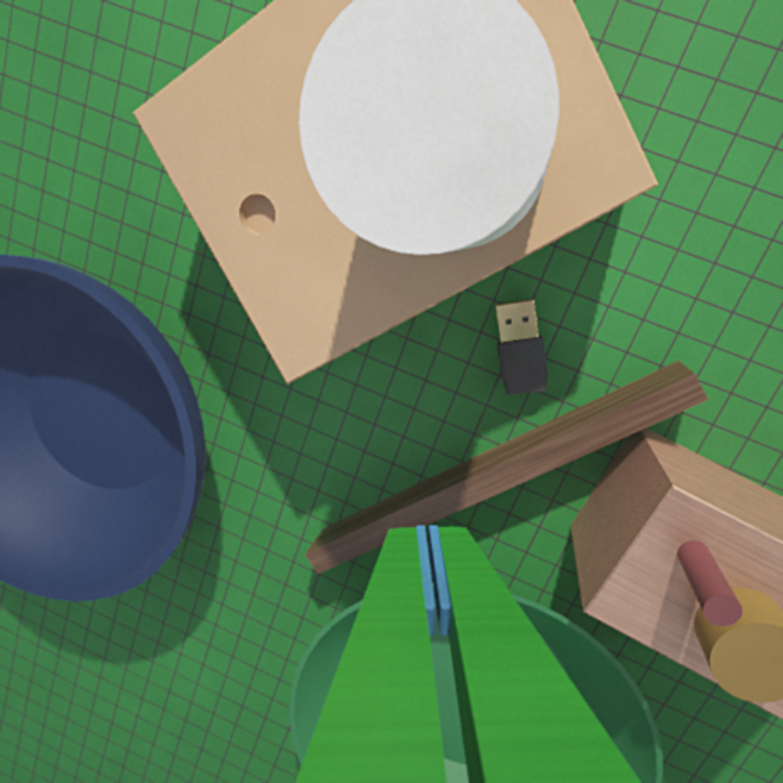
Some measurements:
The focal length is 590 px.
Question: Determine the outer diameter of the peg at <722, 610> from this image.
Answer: ~0.3 inches

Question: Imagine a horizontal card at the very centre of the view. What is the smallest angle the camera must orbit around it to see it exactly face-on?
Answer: ~19 deg

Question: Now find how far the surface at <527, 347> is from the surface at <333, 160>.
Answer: ~4.2 inches

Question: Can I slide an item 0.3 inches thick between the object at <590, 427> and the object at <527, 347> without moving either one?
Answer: Yep

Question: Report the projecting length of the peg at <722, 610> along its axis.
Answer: ~0.9 inches

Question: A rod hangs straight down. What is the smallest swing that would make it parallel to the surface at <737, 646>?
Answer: ~90 deg

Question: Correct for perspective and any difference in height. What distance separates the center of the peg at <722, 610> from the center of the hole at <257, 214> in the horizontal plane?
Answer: ~5.6 inches

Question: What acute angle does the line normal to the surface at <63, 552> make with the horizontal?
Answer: ~34 deg

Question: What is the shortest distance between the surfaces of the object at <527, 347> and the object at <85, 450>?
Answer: ~3.9 inches

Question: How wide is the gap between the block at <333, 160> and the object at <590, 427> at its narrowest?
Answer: ~2.1 inches

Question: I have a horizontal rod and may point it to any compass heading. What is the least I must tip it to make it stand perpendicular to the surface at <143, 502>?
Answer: ~52 deg

